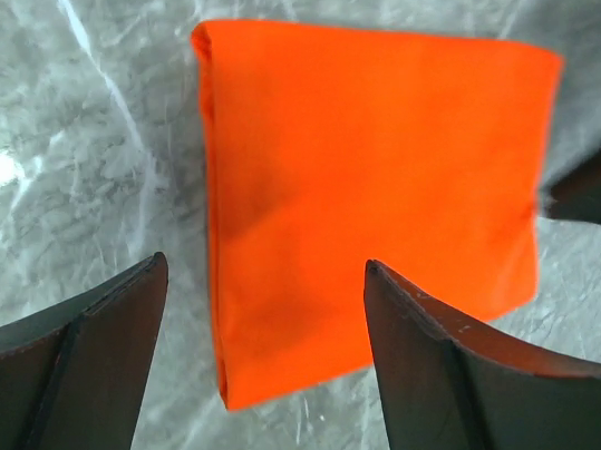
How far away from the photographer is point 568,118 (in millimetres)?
378

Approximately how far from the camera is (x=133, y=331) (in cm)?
11.5

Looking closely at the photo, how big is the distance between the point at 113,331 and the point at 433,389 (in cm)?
7.2

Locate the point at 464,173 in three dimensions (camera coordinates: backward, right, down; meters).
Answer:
(-0.285, 0.106, -0.034)

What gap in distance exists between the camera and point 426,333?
87 mm

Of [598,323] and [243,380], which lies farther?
[598,323]

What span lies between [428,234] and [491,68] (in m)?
0.120

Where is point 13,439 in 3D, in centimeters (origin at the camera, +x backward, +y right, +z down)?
(-6.6, -4.5, 3.4)

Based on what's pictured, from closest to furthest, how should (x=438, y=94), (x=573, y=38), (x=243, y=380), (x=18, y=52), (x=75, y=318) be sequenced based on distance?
(x=75, y=318)
(x=18, y=52)
(x=243, y=380)
(x=438, y=94)
(x=573, y=38)

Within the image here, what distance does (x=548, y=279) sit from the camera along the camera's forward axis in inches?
15.44

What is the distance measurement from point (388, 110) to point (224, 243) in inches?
4.93

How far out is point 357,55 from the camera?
24.6cm

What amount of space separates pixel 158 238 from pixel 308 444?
17.0cm

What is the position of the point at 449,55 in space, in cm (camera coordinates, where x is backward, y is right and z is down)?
(-27.9, 9.5, -10.9)

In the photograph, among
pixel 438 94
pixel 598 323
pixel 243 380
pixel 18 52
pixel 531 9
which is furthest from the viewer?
pixel 598 323

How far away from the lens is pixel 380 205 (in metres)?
0.259

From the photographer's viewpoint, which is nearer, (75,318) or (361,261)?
(75,318)

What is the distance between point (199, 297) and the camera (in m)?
0.237

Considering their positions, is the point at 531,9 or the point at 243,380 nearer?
the point at 243,380

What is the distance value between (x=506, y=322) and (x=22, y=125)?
37.1 centimetres

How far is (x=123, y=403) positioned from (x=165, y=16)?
180 millimetres

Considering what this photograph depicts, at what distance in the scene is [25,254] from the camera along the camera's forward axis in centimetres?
19.3

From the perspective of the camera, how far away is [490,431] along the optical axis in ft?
0.207
